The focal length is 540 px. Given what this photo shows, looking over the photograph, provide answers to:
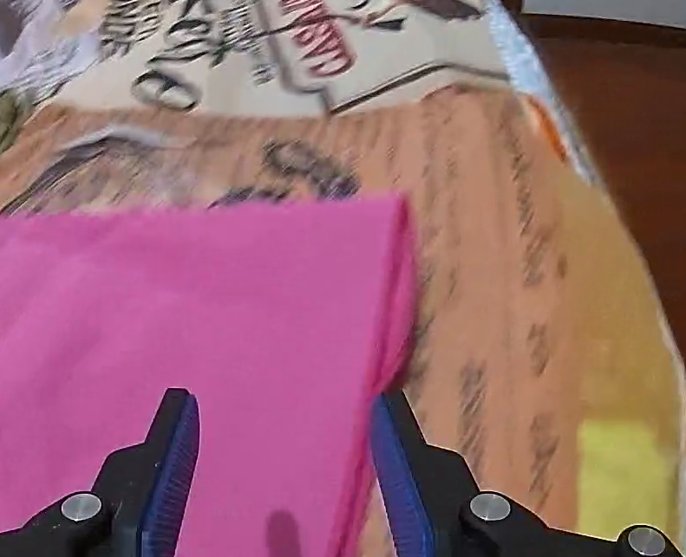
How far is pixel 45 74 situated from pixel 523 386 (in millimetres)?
597

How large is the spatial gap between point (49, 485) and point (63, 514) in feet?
0.399

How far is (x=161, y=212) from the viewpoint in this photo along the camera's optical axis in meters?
0.255

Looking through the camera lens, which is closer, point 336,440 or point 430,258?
point 336,440

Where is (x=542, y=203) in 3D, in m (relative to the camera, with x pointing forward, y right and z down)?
(0.278, 0.110, -0.041)

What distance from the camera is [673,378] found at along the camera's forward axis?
0.819ft

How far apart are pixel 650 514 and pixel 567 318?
4.01 inches

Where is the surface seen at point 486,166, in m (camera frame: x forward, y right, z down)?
(0.287, 0.080, -0.062)

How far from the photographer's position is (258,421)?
0.193m

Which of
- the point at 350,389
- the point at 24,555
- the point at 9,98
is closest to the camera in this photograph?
the point at 24,555

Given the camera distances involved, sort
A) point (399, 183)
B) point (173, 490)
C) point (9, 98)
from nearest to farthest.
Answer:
point (173, 490)
point (399, 183)
point (9, 98)

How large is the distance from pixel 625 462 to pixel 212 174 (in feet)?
0.872

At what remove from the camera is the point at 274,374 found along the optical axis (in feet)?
0.670

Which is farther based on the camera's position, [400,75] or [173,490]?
[400,75]

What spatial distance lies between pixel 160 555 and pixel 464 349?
0.177 metres

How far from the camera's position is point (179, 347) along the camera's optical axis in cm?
20.9

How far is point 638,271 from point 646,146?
1120mm

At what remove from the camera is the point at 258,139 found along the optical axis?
0.319 metres

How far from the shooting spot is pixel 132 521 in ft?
0.234

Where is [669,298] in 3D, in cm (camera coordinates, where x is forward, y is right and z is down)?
(90.6, 64.2, 3.9)

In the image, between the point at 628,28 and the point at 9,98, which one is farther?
the point at 628,28

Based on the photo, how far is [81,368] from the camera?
200 millimetres

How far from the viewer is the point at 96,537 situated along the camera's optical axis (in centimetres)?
6.7
